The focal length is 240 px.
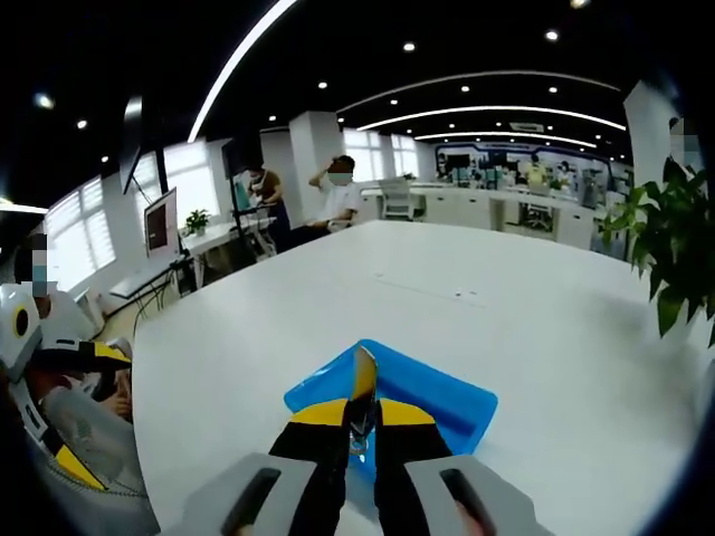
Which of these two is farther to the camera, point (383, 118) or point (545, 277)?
point (383, 118)

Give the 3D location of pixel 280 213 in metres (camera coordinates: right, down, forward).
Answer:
(-0.838, -0.728, 2.296)

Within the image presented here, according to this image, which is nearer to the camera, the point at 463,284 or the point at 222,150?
the point at 463,284

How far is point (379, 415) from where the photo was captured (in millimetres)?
86

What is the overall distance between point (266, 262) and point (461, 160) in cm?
433.5

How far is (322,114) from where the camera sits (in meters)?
2.932

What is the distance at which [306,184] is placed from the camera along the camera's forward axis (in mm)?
3430

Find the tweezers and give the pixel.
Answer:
(362, 375)

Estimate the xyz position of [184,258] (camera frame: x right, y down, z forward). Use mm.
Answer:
(-594, -84, 632)

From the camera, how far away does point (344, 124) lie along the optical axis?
4.074m

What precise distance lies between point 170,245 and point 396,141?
5.750m

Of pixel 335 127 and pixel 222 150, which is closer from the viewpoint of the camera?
pixel 222 150

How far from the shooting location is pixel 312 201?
3.522m

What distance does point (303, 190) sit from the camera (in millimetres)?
3536

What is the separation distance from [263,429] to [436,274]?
0.463 metres

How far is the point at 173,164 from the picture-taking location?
259.8 cm

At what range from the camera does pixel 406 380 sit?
23.9cm

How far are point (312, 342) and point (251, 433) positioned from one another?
7.00 inches
